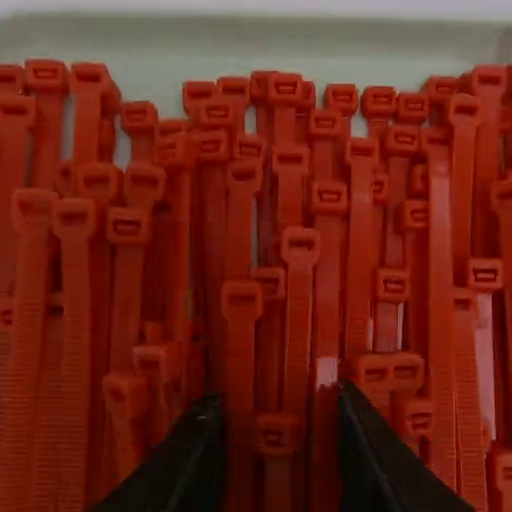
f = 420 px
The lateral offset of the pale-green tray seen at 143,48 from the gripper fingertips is 4 centimeters left.
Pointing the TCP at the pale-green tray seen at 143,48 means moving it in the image up.
